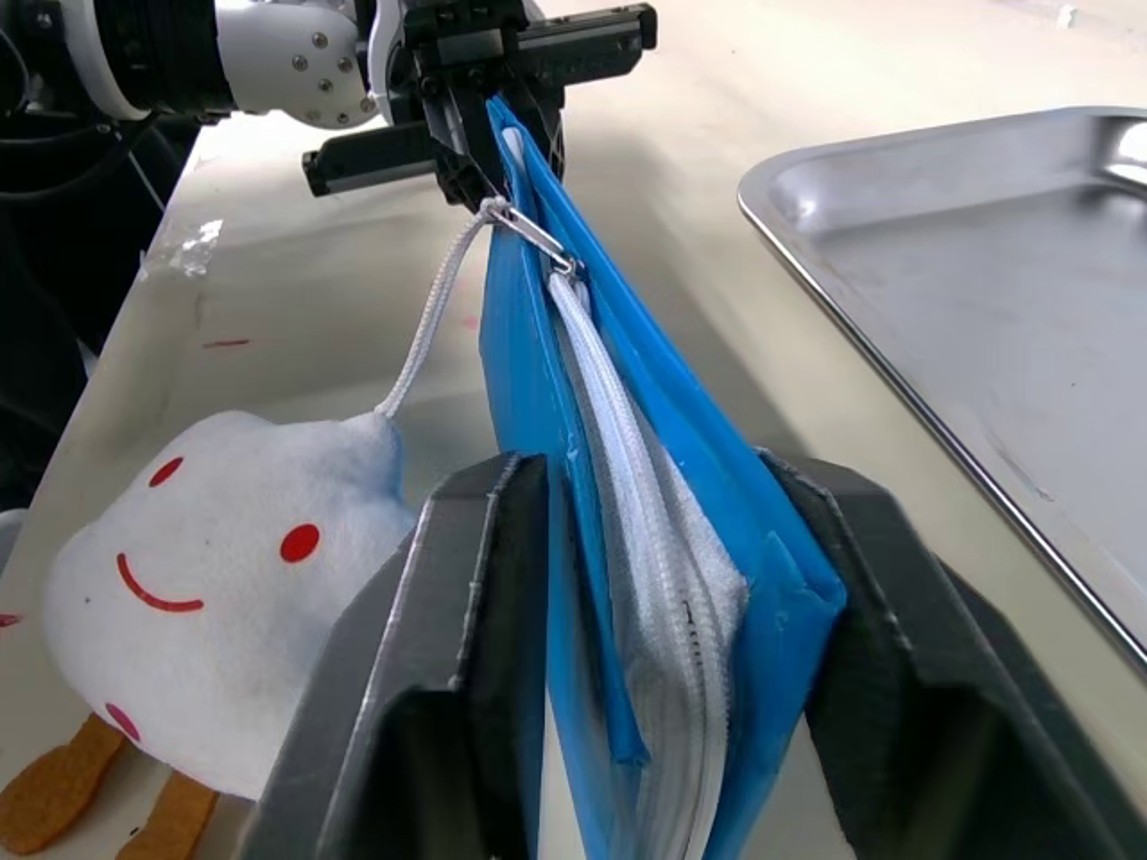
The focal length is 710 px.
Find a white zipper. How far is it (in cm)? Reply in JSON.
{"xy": [619, 493], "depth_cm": 8.7}
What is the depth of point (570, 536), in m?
0.092
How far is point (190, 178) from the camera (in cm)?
36.4
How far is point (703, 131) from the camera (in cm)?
36.9
